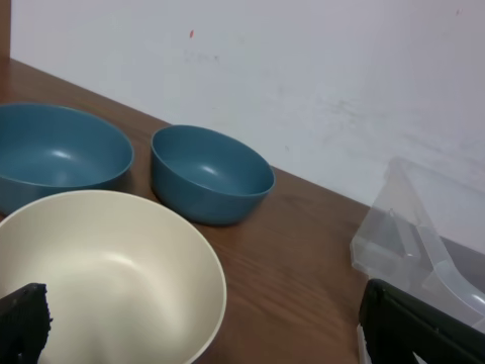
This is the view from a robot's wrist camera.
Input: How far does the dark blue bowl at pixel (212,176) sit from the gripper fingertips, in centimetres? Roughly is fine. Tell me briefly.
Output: approx 40 cm
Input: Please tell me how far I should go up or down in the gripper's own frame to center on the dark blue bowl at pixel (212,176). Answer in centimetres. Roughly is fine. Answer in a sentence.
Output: You'd move 14 cm down.
